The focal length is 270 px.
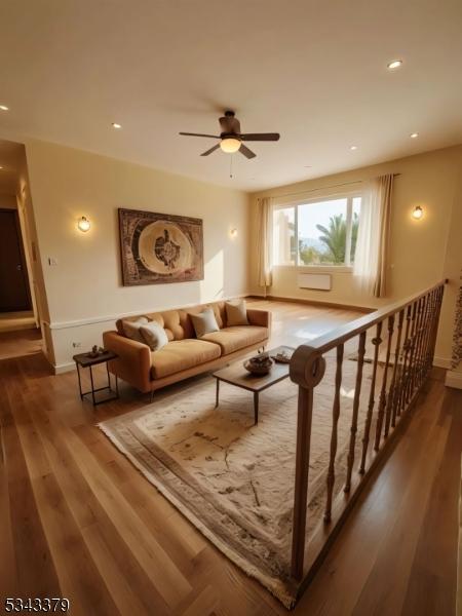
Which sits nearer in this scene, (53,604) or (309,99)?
(53,604)

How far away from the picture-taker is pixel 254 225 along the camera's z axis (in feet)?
24.5

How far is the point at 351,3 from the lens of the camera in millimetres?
1774

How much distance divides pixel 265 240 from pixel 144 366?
18.2 ft

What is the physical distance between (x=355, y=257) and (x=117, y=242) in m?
4.77

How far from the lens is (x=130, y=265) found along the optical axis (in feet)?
15.0

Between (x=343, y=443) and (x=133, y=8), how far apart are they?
3.36 meters

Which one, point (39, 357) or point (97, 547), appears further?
point (39, 357)

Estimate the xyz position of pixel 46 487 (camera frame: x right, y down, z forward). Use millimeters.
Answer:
(-1182, 1149, 1739)

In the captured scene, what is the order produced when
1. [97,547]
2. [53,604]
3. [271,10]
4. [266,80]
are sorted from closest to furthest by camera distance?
1. [53,604]
2. [97,547]
3. [271,10]
4. [266,80]

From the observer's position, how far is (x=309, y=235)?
684 cm

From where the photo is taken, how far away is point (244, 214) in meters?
7.25

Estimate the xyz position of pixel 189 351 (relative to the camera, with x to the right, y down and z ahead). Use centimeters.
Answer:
(-46, 49, 301)

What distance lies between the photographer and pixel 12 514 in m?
1.55

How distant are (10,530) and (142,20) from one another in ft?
10.7

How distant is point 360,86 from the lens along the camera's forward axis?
2.67 m

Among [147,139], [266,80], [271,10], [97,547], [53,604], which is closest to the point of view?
[53,604]

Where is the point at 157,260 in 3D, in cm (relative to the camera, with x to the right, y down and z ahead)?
(-134, -87, 494)

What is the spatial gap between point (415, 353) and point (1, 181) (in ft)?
24.5

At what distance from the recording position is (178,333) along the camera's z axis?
11.6 ft

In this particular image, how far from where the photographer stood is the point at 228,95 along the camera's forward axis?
2.76m

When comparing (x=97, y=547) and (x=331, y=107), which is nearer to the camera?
(x=97, y=547)

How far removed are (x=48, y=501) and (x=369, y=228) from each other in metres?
6.23
